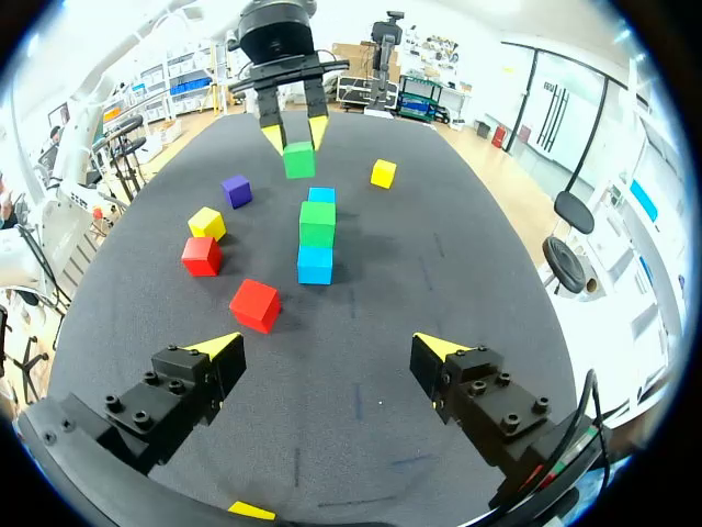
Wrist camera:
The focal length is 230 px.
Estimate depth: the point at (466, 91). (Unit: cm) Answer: ~315.5 cm.
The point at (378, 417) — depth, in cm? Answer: ~14.3 cm.
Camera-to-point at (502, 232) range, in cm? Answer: ~30.3 cm.
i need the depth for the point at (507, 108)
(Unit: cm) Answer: ~289.8 cm.
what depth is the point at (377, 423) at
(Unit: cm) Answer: ~14.0 cm.
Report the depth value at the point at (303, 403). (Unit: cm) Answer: ~14.8 cm.
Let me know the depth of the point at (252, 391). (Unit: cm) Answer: ~14.9 cm.
